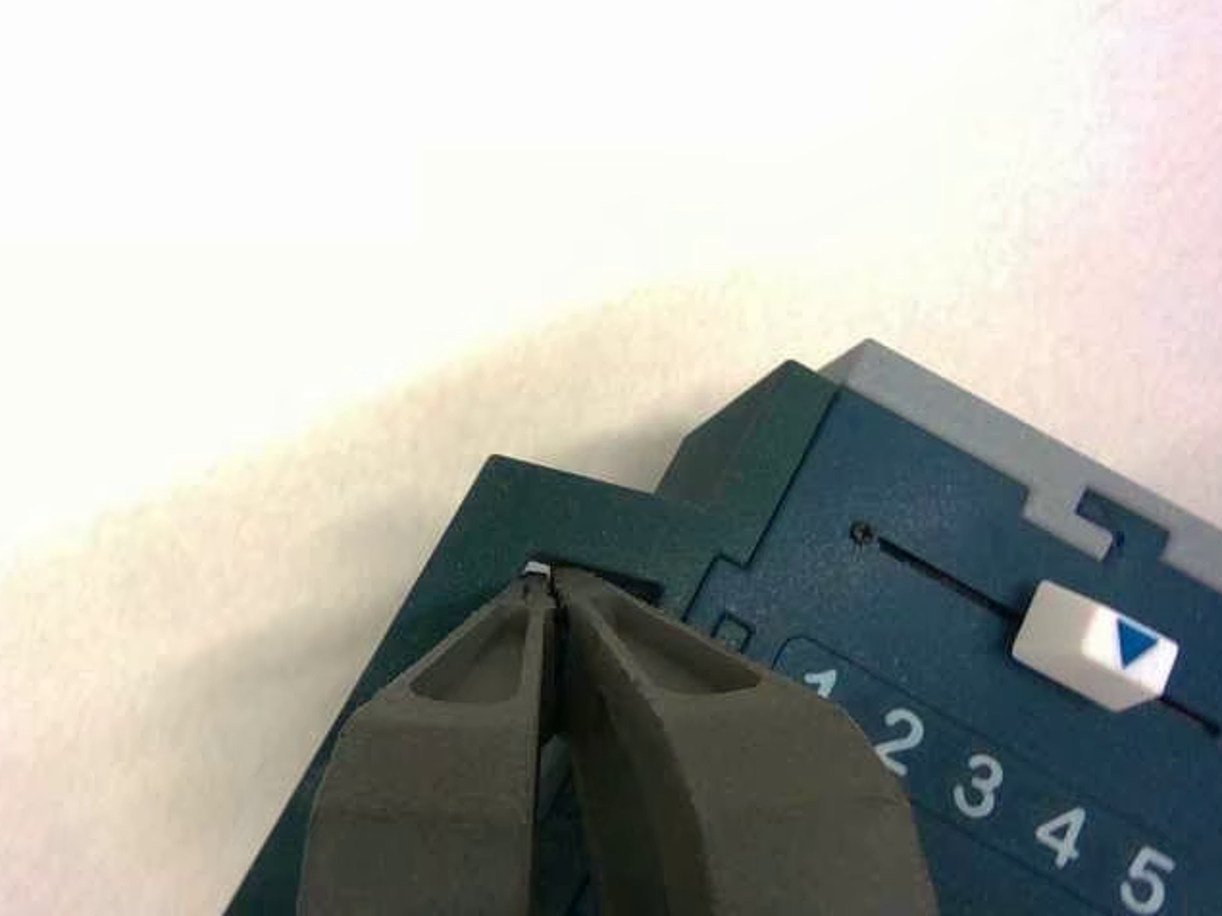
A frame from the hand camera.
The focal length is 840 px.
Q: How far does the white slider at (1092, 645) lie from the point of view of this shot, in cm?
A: Roughly 12.6 centimetres.
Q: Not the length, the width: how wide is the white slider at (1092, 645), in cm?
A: Roughly 1.4 centimetres.
